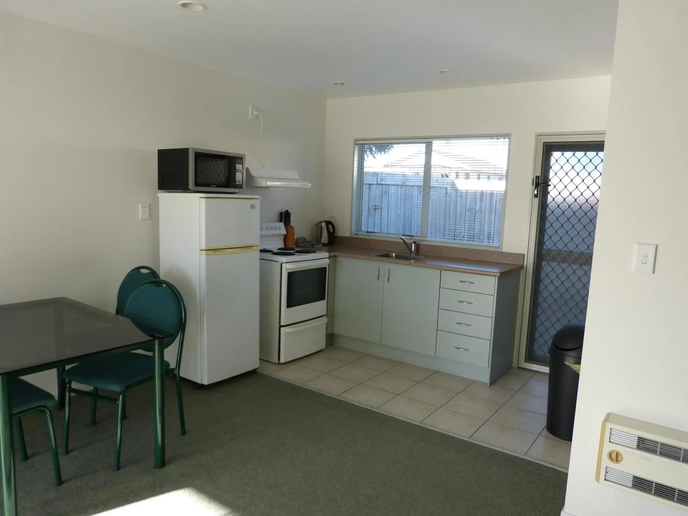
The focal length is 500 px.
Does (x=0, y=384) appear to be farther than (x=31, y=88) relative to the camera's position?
No

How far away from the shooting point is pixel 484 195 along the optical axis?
14.2 ft

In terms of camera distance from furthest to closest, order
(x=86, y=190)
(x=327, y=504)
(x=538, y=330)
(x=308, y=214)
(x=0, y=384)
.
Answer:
(x=308, y=214) > (x=538, y=330) > (x=86, y=190) > (x=327, y=504) > (x=0, y=384)

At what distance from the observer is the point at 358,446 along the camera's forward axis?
9.20 feet

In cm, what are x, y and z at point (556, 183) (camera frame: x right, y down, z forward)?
(172, -60, 401)

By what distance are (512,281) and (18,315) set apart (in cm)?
334

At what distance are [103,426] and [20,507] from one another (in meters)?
0.78

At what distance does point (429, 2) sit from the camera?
2443 millimetres

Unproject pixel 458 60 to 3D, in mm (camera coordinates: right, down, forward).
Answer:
(797, -1374, 3455)

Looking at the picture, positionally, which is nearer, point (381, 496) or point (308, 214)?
point (381, 496)

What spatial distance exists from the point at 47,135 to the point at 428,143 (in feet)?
10.0

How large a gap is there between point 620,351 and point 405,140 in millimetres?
3167

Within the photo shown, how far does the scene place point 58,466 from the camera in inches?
90.1

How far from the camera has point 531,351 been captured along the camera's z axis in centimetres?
423

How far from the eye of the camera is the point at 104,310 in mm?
3021

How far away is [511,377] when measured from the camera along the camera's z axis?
4043 mm

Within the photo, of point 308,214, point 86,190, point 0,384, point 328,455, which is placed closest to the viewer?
point 0,384

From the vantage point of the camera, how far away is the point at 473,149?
4367 mm

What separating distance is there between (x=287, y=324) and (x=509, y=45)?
254 centimetres

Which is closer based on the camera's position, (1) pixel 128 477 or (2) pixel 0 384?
(2) pixel 0 384

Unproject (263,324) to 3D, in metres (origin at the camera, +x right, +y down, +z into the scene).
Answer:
(-0.66, 0.54, 4.08)

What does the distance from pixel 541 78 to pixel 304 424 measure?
10.2 ft

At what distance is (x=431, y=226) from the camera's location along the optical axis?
4.64m
